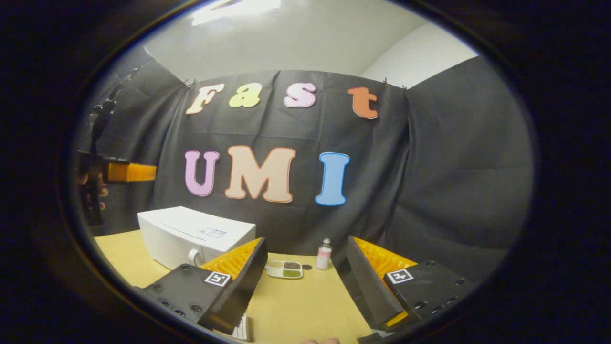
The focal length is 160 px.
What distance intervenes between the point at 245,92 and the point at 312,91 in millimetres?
454

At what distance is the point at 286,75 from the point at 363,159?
32.96 inches

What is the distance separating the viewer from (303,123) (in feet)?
2.67

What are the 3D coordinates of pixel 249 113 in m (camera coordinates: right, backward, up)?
(-0.346, -0.818, 0.425)

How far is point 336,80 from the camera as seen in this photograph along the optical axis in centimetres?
83.2

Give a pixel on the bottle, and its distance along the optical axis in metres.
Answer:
(324, 254), 0.636 metres

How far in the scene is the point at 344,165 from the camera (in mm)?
795

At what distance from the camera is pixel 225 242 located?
369mm

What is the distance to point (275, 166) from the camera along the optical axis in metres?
0.79

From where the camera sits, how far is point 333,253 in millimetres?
780

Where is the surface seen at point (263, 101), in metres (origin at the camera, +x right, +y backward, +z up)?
(-0.269, -0.826, 0.527)

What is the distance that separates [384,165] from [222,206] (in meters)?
0.94

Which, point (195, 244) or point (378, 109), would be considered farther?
point (378, 109)

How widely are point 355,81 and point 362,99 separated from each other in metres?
0.19

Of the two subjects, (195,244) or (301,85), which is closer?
(195,244)

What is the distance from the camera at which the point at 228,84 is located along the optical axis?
826 mm

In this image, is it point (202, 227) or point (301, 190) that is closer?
point (202, 227)

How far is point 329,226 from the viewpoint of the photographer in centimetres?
78.7
